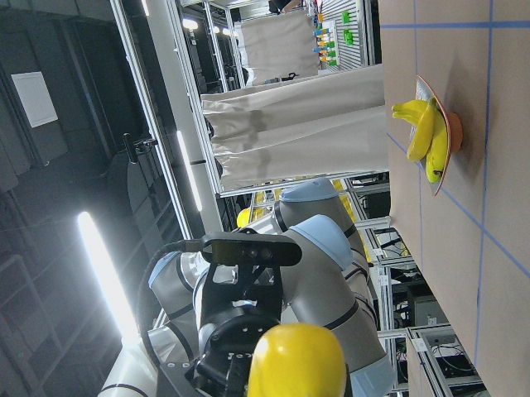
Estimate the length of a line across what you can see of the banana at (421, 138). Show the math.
Real span ≈ 14.5 cm
Endpoints: (413, 160), (436, 102)
Apparent span = √((436 - 413)² + (160 - 102)²) = 62 px
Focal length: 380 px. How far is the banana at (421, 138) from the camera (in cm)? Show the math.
Distance = focal length · real span / apparent span = 380 · 14.5 / 62 = 88.9 cm
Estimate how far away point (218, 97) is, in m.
2.060
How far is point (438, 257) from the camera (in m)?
1.148
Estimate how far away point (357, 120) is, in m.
1.943
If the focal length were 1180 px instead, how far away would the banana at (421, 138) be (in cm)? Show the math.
Distance = focal length · real span / apparent span = 1180 · 14.5 / 62 = 276.0 cm
